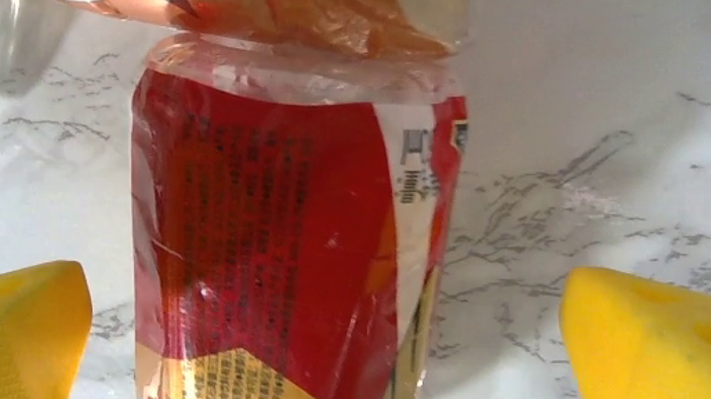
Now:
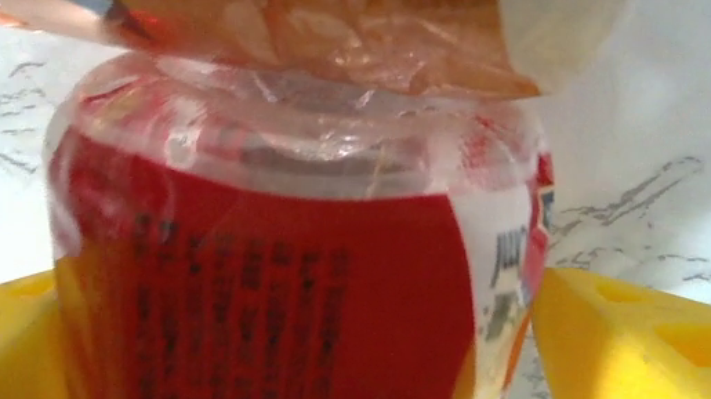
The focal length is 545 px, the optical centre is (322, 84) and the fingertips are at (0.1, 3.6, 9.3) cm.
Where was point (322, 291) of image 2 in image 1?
[296, 164]
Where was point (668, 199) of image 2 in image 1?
[608, 166]
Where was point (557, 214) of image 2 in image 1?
[515, 177]
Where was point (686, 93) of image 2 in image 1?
[617, 79]
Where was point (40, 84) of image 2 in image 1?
[115, 71]
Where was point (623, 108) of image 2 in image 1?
[564, 91]
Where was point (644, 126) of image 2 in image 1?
[583, 105]
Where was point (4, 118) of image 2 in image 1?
[88, 96]
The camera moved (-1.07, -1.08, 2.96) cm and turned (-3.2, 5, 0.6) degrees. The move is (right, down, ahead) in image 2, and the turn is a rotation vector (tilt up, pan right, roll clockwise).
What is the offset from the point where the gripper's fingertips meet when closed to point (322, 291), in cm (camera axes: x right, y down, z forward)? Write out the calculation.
Same point in image 1: (296, 164)
Lens distortion: small
With the camera's turn undone = (296, 164) rotated by (3.2, -5, -0.6) degrees = (249, 134)
Parallax in y = 134 − 291 = -157 px
Pixels from centre = 134 − 84 = 50 px
Depth = (focal length × move down − pixels from centre × move ahead) ÷ parallax = (545 × (-1.08) − 50 × 2.96) ÷ (-157) = (-588.6 − 148) ÷ (-157) = -736.6 ÷ (-157) = 4.7 cm
Right of the camera = (x − centre x) × depth ÷ focal length = (322 − 322) × 4.7 ÷ 545 = 0.0 cm
Down from the camera = (y − centre y) × depth ÷ focal length = (291 − 84) × 4.7 ÷ 545 = 1.8 cm
Offset = (right, down, depth) − fingertips = (0.0, 1.8, 4.7) − (0.1, 3.6, 9.3) = (-0.1, -1.8, -4.6) cm
If I closed now, would that point be between the fingertips? no
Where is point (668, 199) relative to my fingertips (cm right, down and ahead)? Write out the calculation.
Same point in image 1: (608, 166)
Lens distortion: small
With the camera's turn undone = (608, 166) rotated by (3.2, -5, -0.6) degrees = (549, 130)
Parallax in x = 549 − 668 = -119 px
Pixels from centre = 549 − 322 = 227 px
Depth = (focal length × move right − pixels from centre × move ahead) ÷ parallax = (545 × (-1.07) − 227 × 2.96) ÷ (-119) = (-583.15 − 671.92) ÷ (-119) = -1255.07 ÷ (-119) = 10.5 cm
Right of the camera = (x − centre x) × depth ÷ focal length = (668 − 322) × 10.5 ÷ 545 = 6.7 cm
Down from the camera = (y − centre y) × depth ÷ focal length = (199 − 84) × 10.5 ÷ 545 = 2.2 cm
Offset = (right, down, depth) − fingertips = (6.7, 2.2, 10.5) − (0.1, 3.6, 9.3) = (6.6, -1.4, 1.2) cm
If I closed now, would that point be between the fingertips? no
